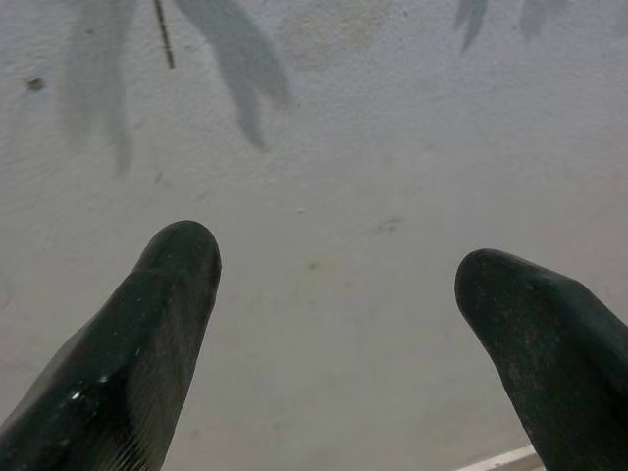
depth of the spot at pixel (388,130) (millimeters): 280
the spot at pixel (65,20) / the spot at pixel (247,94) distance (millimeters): 95
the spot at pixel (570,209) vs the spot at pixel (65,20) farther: spot at pixel (570,209)
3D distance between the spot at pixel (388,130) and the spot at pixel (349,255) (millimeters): 109
